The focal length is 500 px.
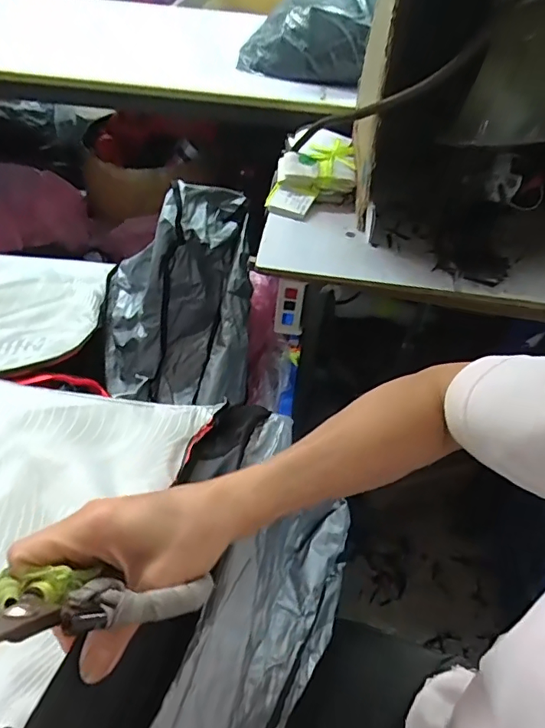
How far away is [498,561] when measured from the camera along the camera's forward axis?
1.134m

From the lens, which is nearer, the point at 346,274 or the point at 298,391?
the point at 346,274

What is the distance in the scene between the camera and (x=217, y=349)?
83.8 centimetres

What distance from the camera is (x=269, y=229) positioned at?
74.7 centimetres

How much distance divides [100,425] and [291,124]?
0.683 m

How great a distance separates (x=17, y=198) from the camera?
3.623ft

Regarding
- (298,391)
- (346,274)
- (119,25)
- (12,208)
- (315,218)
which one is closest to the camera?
(346,274)

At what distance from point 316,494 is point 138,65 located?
153.8cm

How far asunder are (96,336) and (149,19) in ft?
3.100

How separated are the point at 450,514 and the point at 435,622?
23.6 centimetres

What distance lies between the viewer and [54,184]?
113.2cm

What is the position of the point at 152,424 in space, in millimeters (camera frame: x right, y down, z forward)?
(-122, 62, 507)

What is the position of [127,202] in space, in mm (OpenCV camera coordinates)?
(-328, -364, 1127)

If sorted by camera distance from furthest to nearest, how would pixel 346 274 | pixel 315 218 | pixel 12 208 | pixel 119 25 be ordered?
pixel 119 25, pixel 12 208, pixel 315 218, pixel 346 274

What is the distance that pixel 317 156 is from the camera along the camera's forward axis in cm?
81.5

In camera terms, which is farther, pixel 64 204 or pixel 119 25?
pixel 119 25

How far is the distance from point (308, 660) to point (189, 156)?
1028 mm

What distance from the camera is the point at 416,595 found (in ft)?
3.429

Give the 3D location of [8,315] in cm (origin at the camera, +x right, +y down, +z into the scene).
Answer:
(-48.7, -8.9, 91.8)

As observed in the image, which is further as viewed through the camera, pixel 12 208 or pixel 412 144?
pixel 12 208

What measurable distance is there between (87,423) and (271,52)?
0.797 m

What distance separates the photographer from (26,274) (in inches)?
39.15

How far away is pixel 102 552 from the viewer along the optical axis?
248 millimetres
